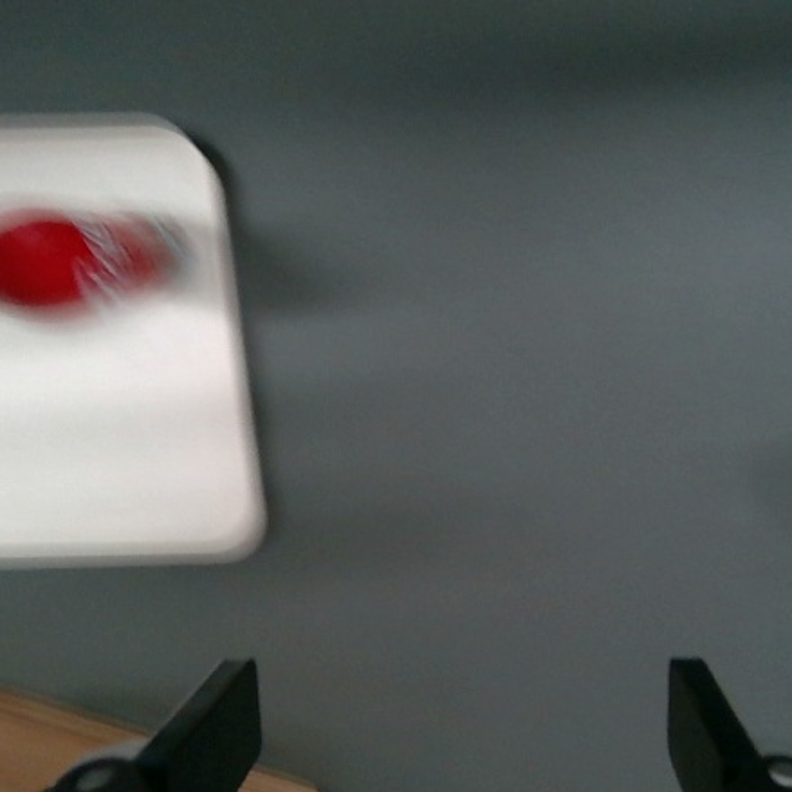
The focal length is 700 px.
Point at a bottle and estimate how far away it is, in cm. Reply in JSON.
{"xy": [31, 257], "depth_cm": 30.4}
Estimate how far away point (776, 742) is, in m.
0.524
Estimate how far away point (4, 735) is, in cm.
46.7
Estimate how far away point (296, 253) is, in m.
0.414
